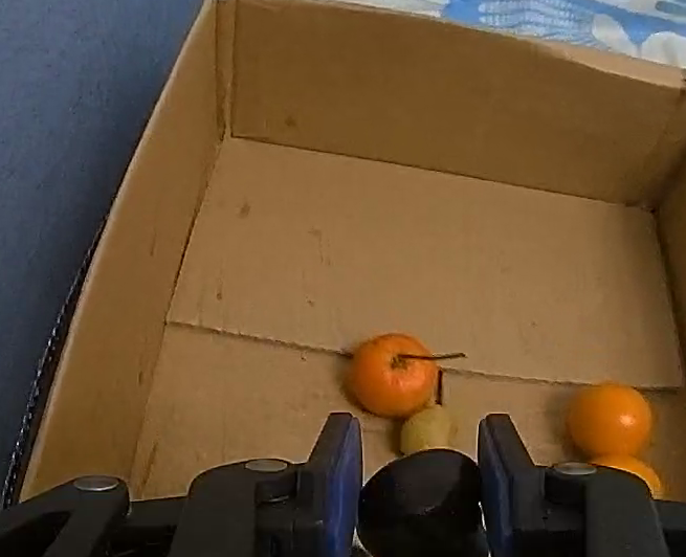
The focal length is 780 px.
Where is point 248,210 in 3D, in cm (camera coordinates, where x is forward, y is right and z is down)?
(42.1, -5.1, -3.6)

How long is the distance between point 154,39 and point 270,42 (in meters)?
0.068

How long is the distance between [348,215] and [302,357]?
0.304 ft

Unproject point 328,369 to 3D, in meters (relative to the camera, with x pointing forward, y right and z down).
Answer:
(0.373, -0.007, 0.043)

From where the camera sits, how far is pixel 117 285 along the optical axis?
0.948ft

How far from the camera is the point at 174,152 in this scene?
0.352 m

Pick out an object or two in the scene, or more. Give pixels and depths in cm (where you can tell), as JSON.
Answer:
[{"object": "dark plum-like fruit", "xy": [425, 514], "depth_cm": 12.7}, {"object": "small yellowish fruit", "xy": [427, 430]}, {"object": "stemmed tangerine", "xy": [391, 375], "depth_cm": 34.3}]

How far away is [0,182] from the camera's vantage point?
0.973ft

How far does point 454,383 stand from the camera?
37.5cm

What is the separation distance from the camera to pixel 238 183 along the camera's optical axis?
431 millimetres

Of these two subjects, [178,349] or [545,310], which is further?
[545,310]

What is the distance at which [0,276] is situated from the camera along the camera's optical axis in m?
0.290

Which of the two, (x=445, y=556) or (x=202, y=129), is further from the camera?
(x=202, y=129)

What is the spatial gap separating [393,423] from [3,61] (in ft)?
0.800

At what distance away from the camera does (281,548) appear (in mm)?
100

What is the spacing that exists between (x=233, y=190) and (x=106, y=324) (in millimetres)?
163

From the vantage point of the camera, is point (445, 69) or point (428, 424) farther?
point (445, 69)

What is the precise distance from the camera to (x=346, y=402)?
0.364 meters
